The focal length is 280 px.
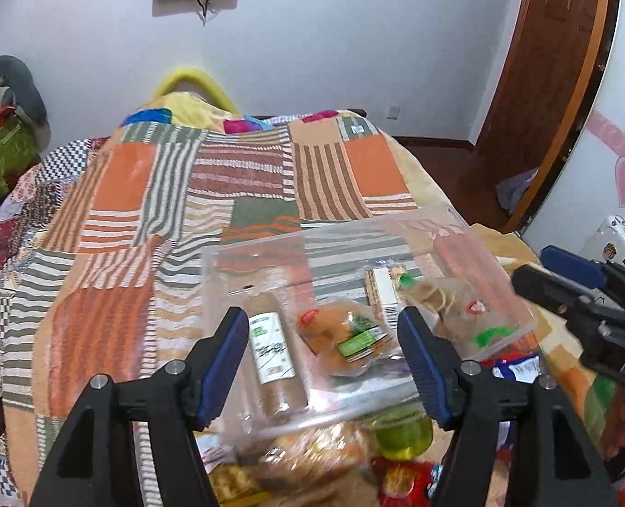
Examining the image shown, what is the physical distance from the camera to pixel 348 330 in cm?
20.2

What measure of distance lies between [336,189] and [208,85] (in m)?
1.13

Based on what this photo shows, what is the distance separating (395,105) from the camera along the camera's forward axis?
1.62 metres

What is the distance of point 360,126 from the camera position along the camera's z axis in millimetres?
626

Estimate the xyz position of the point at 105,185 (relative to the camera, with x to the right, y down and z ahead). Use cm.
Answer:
(-42.3, -13.1, 44.8)

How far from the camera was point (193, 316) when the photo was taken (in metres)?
0.26

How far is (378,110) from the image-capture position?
1618mm

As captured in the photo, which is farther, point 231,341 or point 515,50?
point 515,50

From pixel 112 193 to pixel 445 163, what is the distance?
6.458 feet

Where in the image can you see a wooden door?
(549, 48)

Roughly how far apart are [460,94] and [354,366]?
86.53 inches

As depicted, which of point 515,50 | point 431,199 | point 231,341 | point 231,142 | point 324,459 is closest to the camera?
point 231,341

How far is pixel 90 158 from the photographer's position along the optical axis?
66.6 cm

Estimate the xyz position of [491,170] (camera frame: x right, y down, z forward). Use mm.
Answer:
(1404, -642, 1828)

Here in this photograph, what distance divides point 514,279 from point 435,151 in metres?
2.09

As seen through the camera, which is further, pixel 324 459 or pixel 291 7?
pixel 291 7

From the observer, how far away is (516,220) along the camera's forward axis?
111.3 cm

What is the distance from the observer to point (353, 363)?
191 mm
